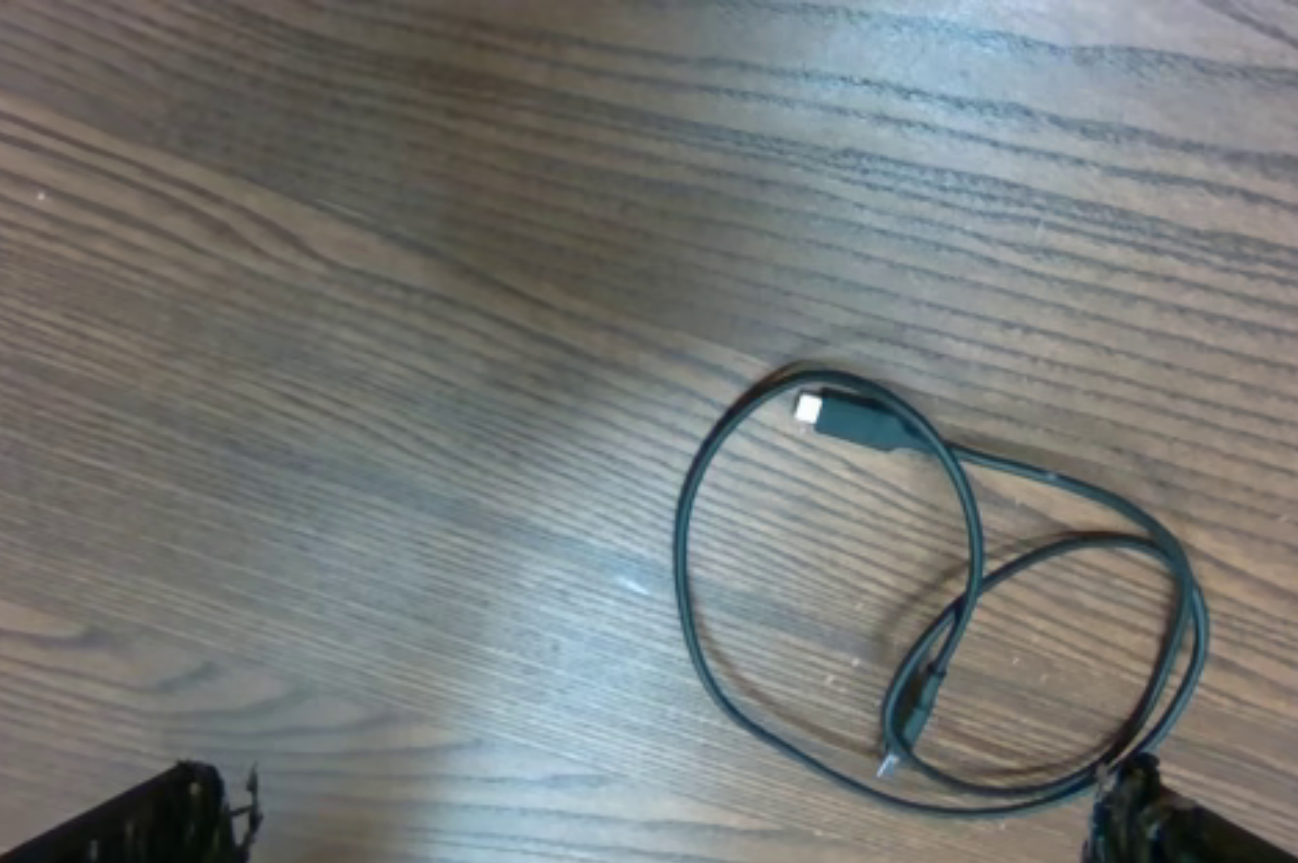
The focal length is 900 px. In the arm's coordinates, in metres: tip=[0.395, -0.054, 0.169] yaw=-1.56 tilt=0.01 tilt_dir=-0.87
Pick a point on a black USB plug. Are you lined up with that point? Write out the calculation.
Black USB plug: pixel (848, 416)
Where the gripper would land: (668, 349)
Offset right in the picture ≈ 0.051 m
Offset up in the picture ≈ -0.018 m
Picture right, in the arm's axes = (cos(yaw), sin(yaw)) = (cos(-1.56), sin(-1.56)) = (0.011, -1.000)
Picture up, in the arm's axes = (-sin(yaw), cos(yaw)) = (1.000, 0.011)
Move = offset right × picture right + offset up × picture up = 0.051 × (0.011, -1.000) + (-0.018) × (1.000, 0.011) = (-0.017, -0.051) m
Goal = tip + move = (0.395, -0.054) + (-0.017, -0.051) = (0.378, -0.105) m
Length of the move = √((-0.017)² + (-0.051)²) = 0.054 m
Lined up (within 0.02 m)? 0.054 ≥ 0.02, so no
